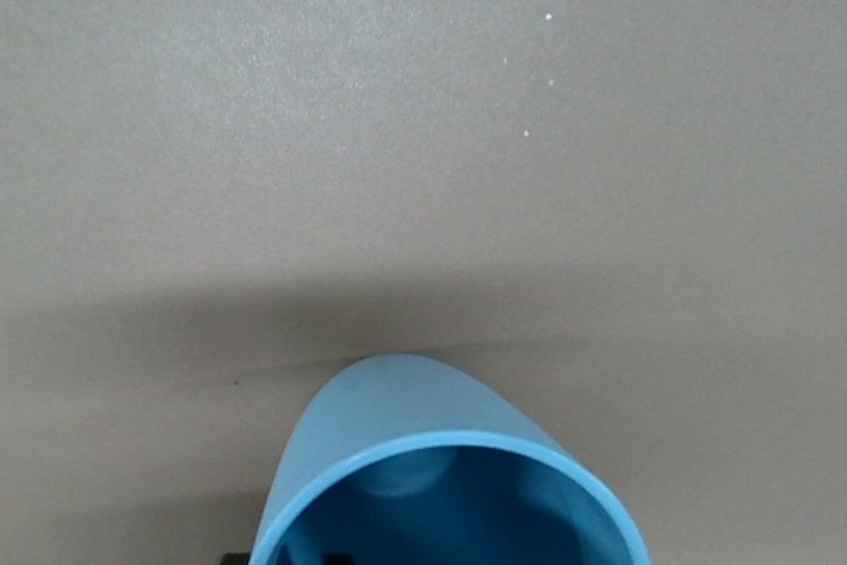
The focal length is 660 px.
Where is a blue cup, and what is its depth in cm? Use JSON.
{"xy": [482, 536], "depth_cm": 19.1}
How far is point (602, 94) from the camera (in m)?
0.20
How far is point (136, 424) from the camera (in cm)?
21.8
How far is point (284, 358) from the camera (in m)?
0.21
